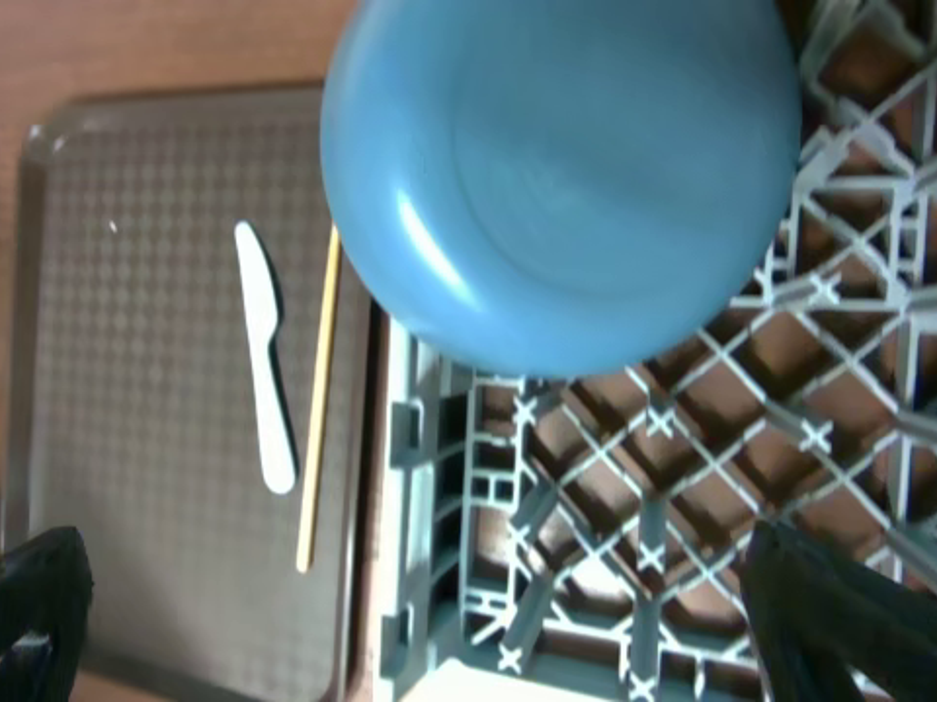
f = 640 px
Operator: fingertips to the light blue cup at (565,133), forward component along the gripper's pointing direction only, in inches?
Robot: 6.3
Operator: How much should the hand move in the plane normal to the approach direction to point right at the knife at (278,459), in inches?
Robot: left: 3.6, then down: 6.3
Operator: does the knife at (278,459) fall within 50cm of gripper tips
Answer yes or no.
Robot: yes
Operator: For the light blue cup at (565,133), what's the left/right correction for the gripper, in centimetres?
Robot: right: 4.9
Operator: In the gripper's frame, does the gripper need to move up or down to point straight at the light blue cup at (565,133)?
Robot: up
